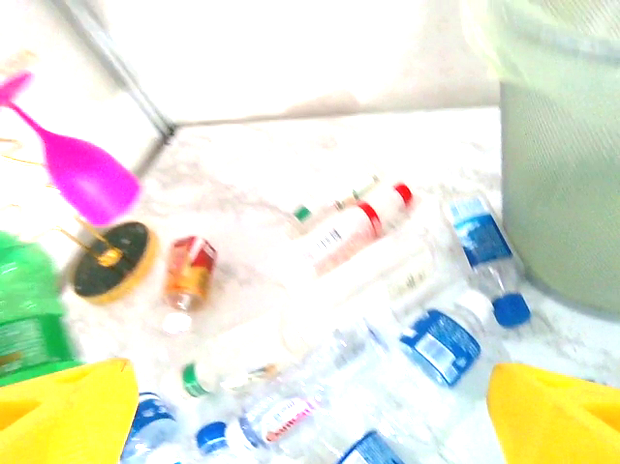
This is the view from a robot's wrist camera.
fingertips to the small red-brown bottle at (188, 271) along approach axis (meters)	0.371
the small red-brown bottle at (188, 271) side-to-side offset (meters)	0.165 to the left
